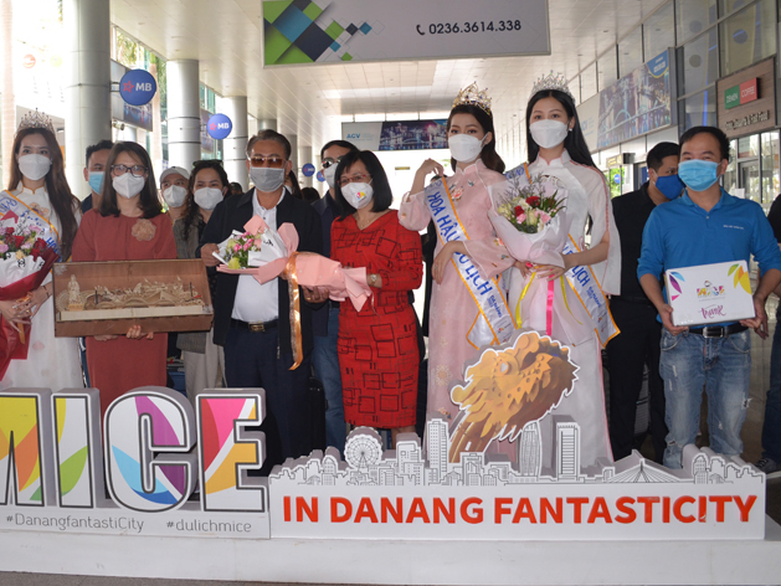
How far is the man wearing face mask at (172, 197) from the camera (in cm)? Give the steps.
Edge pixels: (177, 166), (174, 222)
Real span ≈ 33.0 cm
Span in pixels = sqrt((177 - 174)^2 + (222 - 166)^2) = 56 px
Focal length ≈ 710 px
Distance from the camera = focal length * real span / span in pixels = 710 * 33.0 / 56 = 418.4 cm
